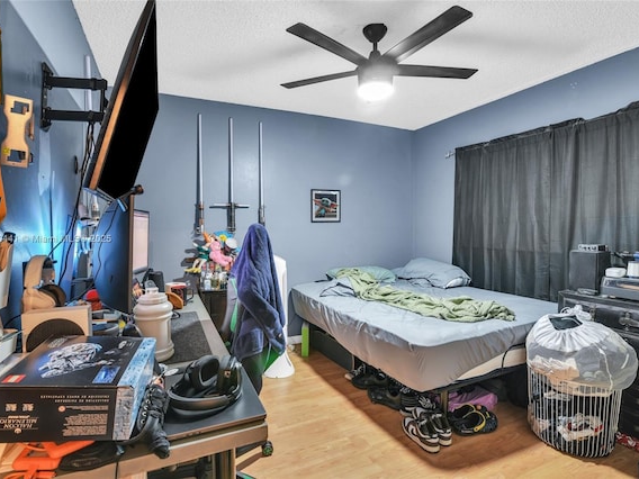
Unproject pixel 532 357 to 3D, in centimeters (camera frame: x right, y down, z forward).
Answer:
(129, 71, 205)

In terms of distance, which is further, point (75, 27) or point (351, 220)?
point (351, 220)

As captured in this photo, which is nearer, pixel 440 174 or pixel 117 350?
pixel 117 350

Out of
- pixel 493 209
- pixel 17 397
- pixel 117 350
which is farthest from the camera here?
pixel 493 209

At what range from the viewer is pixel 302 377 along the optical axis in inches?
119

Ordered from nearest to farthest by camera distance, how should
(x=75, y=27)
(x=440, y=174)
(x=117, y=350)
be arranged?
(x=117, y=350)
(x=75, y=27)
(x=440, y=174)

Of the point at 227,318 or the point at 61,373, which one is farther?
the point at 227,318

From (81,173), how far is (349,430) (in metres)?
2.17

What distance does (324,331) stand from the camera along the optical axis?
3.34 metres

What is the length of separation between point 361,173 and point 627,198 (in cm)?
251

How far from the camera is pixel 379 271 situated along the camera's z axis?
3.89 m

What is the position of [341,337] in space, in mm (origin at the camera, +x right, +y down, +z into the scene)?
(180, 800, 2799)

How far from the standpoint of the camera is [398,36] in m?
2.27

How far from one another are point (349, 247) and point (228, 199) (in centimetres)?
151

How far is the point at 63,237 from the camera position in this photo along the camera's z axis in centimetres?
150

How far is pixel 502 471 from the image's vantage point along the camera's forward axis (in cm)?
180

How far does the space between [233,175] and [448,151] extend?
2473 millimetres

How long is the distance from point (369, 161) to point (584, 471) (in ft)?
11.1

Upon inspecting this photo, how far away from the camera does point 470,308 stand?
8.13 feet

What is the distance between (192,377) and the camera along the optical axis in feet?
2.78

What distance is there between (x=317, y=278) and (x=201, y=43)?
254 cm

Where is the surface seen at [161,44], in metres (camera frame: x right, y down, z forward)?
(-1.08, -1.33, 2.38)

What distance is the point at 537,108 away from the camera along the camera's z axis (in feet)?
10.1
